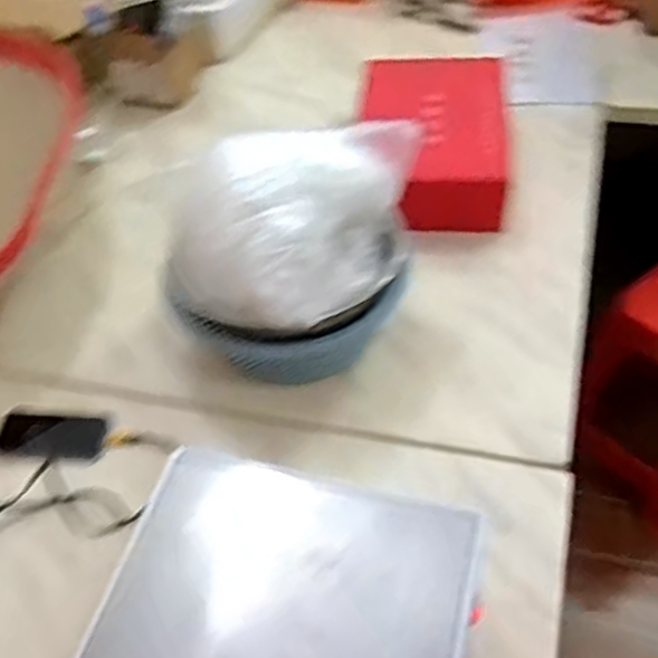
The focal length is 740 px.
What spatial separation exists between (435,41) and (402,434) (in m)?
1.073

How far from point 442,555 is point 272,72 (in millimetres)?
1201

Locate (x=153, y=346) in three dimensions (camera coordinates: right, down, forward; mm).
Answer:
(-244, 26, 1026)

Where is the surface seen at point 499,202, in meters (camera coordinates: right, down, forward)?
(0.252, -0.182, 1.134)

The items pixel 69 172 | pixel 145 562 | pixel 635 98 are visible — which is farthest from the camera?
pixel 635 98

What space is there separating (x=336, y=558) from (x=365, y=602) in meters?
0.047

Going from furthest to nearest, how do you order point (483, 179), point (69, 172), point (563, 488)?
1. point (69, 172)
2. point (483, 179)
3. point (563, 488)

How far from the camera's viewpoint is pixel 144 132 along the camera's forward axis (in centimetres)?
144.0

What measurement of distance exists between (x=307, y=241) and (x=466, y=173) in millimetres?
448

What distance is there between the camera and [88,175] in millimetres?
1346

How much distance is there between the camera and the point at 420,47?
5.437 feet

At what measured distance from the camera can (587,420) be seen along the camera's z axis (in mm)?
1621

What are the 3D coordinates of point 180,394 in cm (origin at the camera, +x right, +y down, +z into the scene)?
(-19.8, 8.9, 97.3)

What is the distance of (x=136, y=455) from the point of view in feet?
2.889

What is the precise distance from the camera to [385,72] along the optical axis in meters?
1.336

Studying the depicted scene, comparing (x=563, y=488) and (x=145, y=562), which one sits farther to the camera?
(x=563, y=488)

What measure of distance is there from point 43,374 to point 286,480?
47.6 centimetres

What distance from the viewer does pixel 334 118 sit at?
137.3cm

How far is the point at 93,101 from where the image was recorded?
142.4cm

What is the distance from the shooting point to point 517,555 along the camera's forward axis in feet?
2.554

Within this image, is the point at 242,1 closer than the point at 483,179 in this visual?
No

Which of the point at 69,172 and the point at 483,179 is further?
the point at 69,172

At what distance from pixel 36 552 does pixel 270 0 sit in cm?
131.7
